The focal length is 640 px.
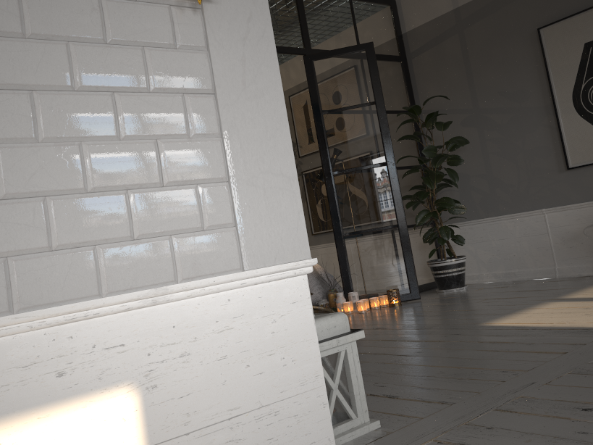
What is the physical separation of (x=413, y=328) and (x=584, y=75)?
2.67 metres

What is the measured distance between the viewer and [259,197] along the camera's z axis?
5.71ft

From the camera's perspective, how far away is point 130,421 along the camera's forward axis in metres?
1.47

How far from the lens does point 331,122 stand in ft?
18.7

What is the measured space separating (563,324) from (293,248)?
2236 mm

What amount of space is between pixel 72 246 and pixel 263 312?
0.55 m

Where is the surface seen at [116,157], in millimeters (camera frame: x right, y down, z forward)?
(-425, -153, 1496)

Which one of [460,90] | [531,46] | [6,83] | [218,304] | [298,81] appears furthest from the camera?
[298,81]

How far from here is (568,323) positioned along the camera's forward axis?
3454 mm

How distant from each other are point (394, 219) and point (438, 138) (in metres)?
1.26

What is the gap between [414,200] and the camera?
19.5 feet

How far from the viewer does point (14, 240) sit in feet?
4.38

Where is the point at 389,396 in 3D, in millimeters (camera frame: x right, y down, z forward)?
(362, 676, 2568)

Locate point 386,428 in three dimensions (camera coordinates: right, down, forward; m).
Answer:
(0.30, 0.68, 2.17)

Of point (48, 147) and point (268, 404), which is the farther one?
point (268, 404)

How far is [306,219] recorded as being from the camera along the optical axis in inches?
320

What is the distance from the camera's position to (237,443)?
163cm

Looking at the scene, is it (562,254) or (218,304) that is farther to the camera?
(562,254)

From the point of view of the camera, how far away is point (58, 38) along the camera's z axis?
1.45 m

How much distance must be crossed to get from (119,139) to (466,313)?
11.1ft

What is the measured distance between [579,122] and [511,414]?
384 centimetres

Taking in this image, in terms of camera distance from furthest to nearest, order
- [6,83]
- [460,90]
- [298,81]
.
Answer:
1. [298,81]
2. [460,90]
3. [6,83]
